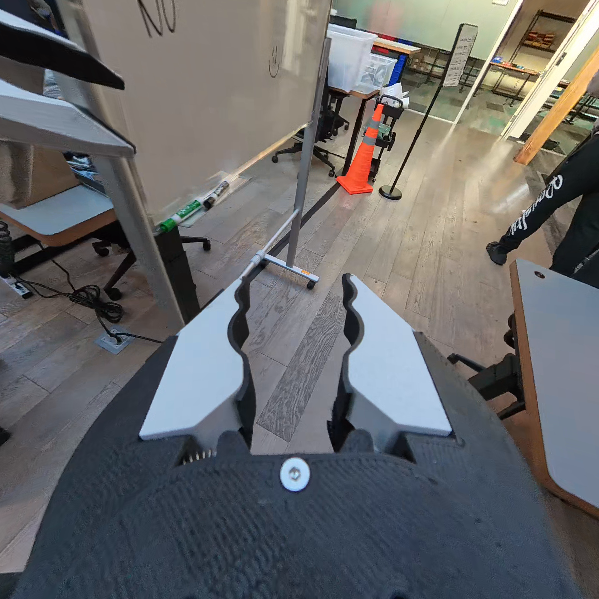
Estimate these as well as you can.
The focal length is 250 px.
### Between the surface at <236, 37> and the surface at <99, 416>, which is nearer the lens?
The surface at <99, 416>

### Which is farther away in this picture, the surface at <583, 15> or the surface at <532, 323>?
The surface at <583, 15>

### How far into the scene is the surface at <557, 242>, counting from the camera?
249.3cm

### what depth is the surface at <501, 131> at
498.0cm

### Using depth, how far is the surface at <99, 416> from the surface at <583, 15>?
670.5cm

### Quick one: depth of the surface at <230, 10>?
43.5cm

